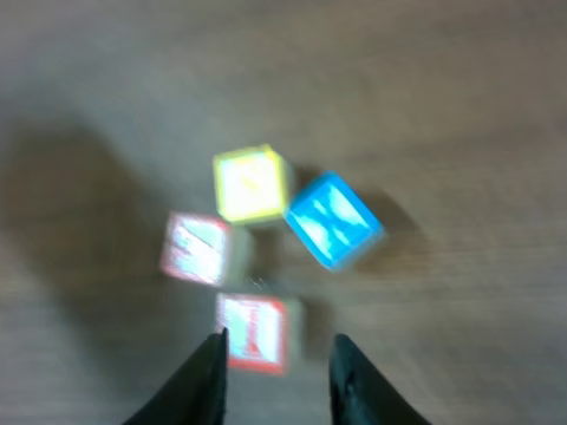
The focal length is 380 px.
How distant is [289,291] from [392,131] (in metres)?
0.094

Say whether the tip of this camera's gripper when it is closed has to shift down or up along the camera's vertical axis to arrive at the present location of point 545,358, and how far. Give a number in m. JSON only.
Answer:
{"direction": "down", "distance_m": 0.025}

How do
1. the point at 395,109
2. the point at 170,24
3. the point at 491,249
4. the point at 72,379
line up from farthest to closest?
1. the point at 170,24
2. the point at 72,379
3. the point at 395,109
4. the point at 491,249

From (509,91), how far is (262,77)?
0.124m

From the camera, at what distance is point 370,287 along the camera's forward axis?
0.181 metres

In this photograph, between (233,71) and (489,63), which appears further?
(233,71)

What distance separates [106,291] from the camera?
8.82 inches

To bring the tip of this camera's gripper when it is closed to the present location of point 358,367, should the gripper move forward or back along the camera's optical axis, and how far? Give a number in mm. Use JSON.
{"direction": "back", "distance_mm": 21}

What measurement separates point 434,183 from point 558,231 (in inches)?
2.12

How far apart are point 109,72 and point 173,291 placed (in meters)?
0.152

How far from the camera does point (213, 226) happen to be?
6.97 inches

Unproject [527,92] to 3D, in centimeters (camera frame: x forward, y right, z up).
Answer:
(17.4, 11.1, 5.5)

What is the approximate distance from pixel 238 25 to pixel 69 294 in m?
0.192

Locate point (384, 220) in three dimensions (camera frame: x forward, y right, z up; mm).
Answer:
(184, 48, -4)

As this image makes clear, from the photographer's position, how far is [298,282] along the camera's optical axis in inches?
7.54

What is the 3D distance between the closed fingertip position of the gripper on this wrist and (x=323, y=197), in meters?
0.082

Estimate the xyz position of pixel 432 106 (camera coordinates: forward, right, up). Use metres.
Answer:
(0.186, 0.072, 0.051)

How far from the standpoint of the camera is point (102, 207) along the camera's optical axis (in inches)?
9.24

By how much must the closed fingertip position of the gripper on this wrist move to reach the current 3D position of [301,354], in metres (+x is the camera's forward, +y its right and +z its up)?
(0.091, 0.010, -0.034)

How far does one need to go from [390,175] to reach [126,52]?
0.188m

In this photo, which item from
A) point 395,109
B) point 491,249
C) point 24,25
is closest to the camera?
point 491,249

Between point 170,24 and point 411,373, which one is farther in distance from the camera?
point 170,24

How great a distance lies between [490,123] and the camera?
0.177 metres

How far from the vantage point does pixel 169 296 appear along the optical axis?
21.1cm

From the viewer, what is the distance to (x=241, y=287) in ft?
0.657

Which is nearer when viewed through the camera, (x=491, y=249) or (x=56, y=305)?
(x=491, y=249)

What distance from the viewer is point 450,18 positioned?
19.0 centimetres
